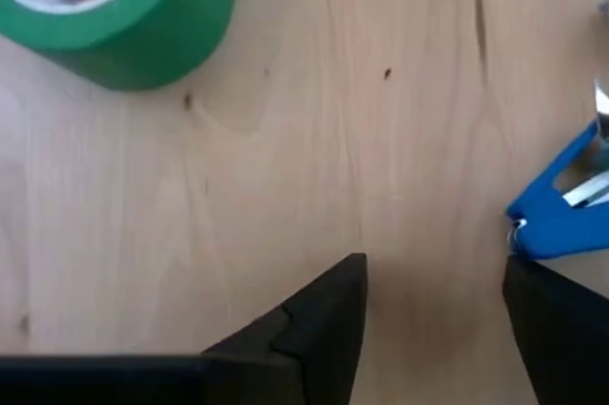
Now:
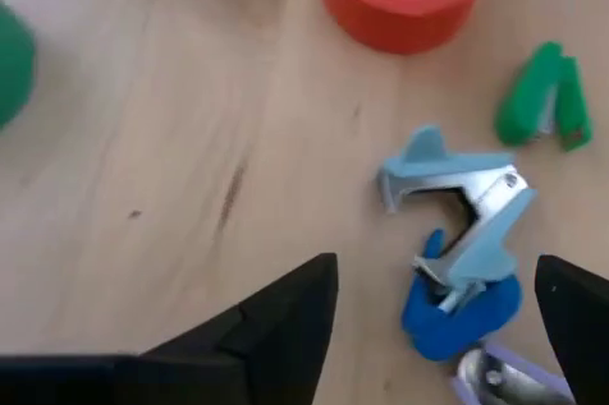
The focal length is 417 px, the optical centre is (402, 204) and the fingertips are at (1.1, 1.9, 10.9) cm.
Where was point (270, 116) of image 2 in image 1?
out of view
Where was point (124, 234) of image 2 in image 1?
[386, 97]
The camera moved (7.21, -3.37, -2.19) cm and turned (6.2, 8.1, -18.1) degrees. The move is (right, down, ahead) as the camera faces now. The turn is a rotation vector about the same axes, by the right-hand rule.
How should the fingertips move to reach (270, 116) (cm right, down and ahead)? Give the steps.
Match in image 1: out of view, so can't triangulate
Depth ≈ 14.9 cm
Right of the camera = (x - centre x) × depth / focal length = (270 - 402) × 14.9 / 417 = -4.7 cm
Down from the camera = (y - centre y) × depth / focal length = (116 - 204) × 14.9 / 417 = -3.1 cm
From the fingertips = (right, down, depth) - fingertips = (-4.7, -3.1, 14.9) - (1.1, 1.9, 10.9) = (-5.8, -5.0, 4.0) cm
Between the fingers? no
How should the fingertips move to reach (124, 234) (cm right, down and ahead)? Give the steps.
Match in image 1: (386, 97)
Lens distortion: small
Corrected for the turn = (386, 97) rotated by (-6.2, -8.1, 18.1) degrees = (355, 134)
Parallax in x = 355 - 124 = 231 px
Pixels from centre = 355 - 402 = -47 px
Depth = (focal length × move right - pixels from centre × move ahead) / parallax = (417 × 7.21 - (-47) × (-2.19)) / 231 = (3006.57 - 102.93) / 231 = 2903.64 / 231 = 12.6 cm
Right of the camera = (x - centre x) × depth / focal length = (124 - 402) × 12.6 / 417 = -8.4 cm
Down from the camera = (y - centre y) × depth / focal length = (234 - 204) × 12.6 / 417 = 0.9 cm
From the fingertips = (right, down, depth) - fingertips = (-8.4, 0.9, 12.6) - (1.1, 1.9, 10.9) = (-9.5, -1.0, 1.7) cm
Between the fingers? no
